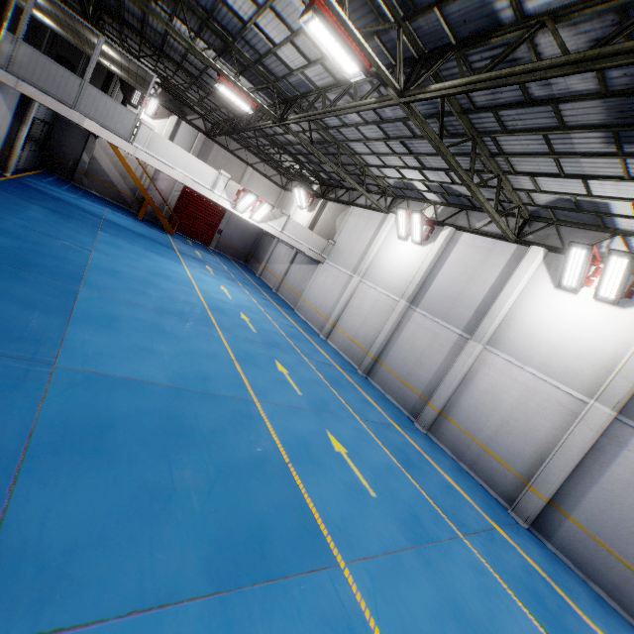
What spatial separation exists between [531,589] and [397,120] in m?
13.1

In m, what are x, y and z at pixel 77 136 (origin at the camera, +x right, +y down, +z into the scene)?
(-16.52, -12.48, 21.89)

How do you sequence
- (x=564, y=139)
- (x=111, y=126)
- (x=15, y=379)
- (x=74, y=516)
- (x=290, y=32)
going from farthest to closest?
(x=111, y=126) → (x=290, y=32) → (x=564, y=139) → (x=15, y=379) → (x=74, y=516)

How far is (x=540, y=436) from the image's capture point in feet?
31.9

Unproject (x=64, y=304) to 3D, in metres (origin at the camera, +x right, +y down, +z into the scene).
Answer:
(-5.87, -0.29, 7.38)

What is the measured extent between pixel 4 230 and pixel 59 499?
9808 millimetres

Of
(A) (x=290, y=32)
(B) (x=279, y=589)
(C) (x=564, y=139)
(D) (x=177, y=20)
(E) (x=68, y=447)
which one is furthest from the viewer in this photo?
(D) (x=177, y=20)

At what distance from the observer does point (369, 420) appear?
418 inches

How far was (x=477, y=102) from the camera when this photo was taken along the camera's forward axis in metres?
8.05

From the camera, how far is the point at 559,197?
10.0 meters

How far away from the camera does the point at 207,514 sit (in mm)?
4348

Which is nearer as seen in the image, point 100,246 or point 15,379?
point 15,379

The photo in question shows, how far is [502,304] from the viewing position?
11555 mm

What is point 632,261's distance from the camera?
853 cm

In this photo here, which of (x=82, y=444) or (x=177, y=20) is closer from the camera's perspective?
(x=82, y=444)

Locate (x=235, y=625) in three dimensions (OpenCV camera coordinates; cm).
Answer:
(-86, 325, 334)

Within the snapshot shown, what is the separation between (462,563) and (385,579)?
92.7 inches

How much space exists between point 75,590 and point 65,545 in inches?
18.6

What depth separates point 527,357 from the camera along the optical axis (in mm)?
10656

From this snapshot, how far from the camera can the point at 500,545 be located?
762cm

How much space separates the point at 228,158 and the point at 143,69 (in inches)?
542

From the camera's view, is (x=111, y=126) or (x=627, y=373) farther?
(x=111, y=126)

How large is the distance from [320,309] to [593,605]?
15731 millimetres
